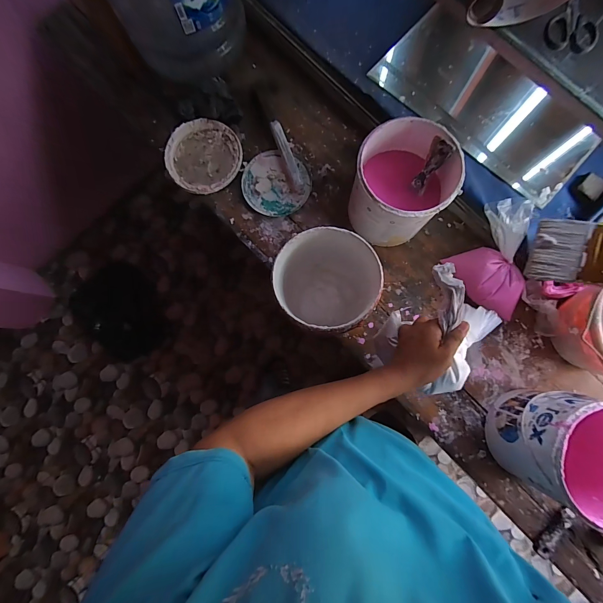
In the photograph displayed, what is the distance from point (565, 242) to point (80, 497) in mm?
1982

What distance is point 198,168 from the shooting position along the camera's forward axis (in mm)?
737

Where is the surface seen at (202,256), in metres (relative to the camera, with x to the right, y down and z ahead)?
(-0.511, -0.230, 1.592)

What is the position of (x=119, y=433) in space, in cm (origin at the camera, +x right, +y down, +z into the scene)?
(-84.6, 61.5, 143.1)

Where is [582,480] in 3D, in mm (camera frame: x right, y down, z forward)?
(505, 321, 553)

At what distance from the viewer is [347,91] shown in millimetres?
726

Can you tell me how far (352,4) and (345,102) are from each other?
0.840ft

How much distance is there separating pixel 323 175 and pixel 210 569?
2.369 ft

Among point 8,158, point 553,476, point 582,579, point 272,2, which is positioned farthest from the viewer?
point 8,158

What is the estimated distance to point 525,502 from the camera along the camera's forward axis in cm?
62.8

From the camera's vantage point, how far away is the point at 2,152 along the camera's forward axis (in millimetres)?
1211

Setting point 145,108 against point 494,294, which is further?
point 145,108

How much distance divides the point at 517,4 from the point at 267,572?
26.86 inches

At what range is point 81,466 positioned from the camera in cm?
146.0

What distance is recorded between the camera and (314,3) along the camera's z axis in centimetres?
76.1

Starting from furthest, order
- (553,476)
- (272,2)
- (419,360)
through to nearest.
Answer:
1. (272,2)
2. (553,476)
3. (419,360)

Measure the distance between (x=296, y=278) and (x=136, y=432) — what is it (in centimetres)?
126.8

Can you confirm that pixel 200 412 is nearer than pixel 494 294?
No

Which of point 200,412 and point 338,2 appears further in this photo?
point 200,412

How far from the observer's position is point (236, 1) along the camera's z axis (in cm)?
69.8

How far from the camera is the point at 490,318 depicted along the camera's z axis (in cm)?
55.6

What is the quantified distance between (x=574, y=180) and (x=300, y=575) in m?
0.891

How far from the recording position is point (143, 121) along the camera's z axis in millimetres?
773
